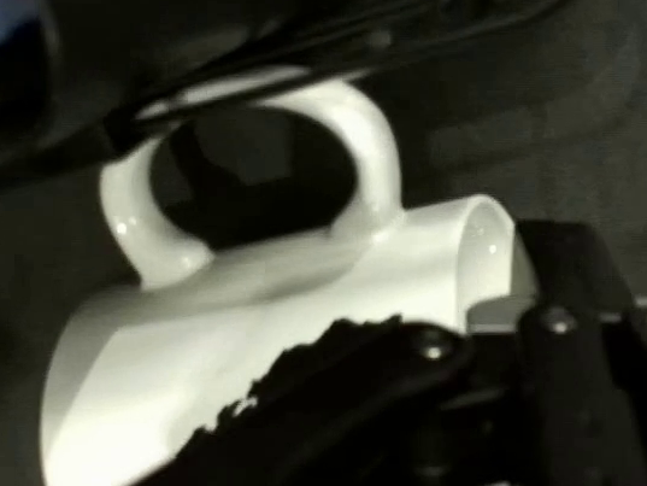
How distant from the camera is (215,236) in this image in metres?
0.286

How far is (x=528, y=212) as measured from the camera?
0.243m

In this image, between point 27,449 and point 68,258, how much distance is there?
0.077 meters

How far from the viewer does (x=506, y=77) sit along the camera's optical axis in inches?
9.33

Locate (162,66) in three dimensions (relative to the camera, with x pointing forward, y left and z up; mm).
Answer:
(138, 25, 27)

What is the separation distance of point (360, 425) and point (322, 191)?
0.166m

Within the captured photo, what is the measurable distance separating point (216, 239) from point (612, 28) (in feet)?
0.451

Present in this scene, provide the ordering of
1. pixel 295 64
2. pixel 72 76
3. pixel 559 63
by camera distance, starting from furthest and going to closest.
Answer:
pixel 559 63 > pixel 295 64 > pixel 72 76

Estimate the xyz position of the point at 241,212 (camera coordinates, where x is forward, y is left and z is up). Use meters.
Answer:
(0.280, 0.025, 0.010)

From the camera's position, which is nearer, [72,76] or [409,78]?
[72,76]

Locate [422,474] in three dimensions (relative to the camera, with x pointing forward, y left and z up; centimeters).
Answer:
(12.4, -1.4, -3.2)

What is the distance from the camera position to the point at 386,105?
25.3cm

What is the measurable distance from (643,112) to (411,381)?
14.4 centimetres

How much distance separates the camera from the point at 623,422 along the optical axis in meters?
0.096

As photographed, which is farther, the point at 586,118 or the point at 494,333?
the point at 586,118

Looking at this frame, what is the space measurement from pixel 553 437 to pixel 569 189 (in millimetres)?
154

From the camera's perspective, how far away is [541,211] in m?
0.241

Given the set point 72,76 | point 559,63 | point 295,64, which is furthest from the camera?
point 559,63

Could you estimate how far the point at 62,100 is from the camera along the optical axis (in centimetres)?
11.4

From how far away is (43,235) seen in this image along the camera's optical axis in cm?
31.7

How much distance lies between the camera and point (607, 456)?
0.090m

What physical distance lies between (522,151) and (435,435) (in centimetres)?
13.6
